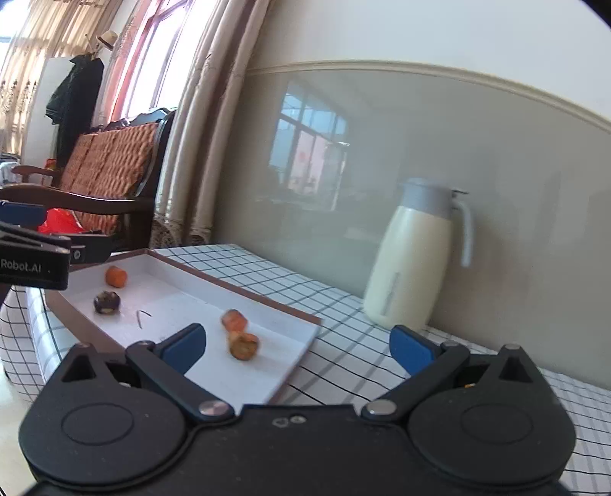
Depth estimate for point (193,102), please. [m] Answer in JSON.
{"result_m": 0.703}
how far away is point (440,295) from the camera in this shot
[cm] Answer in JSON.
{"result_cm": 54.4}
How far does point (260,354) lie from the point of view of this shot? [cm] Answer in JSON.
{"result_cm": 33.5}
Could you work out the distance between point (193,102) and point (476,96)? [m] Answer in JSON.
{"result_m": 0.749}
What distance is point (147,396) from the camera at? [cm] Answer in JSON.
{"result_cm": 5.5}
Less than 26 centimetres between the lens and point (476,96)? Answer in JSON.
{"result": false}
